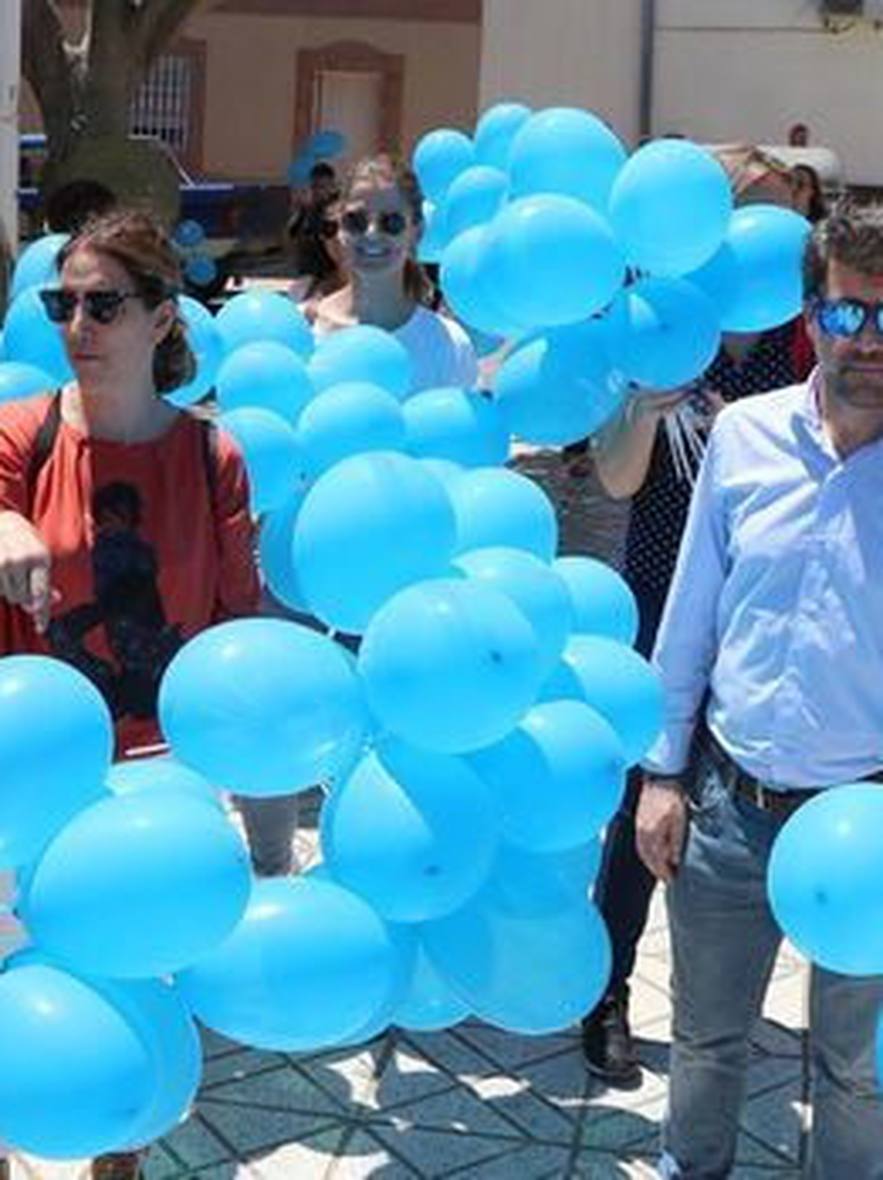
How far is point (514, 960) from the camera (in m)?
2.826
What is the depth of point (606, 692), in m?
3.025
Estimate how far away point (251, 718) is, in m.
2.604
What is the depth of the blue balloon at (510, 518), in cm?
333.0
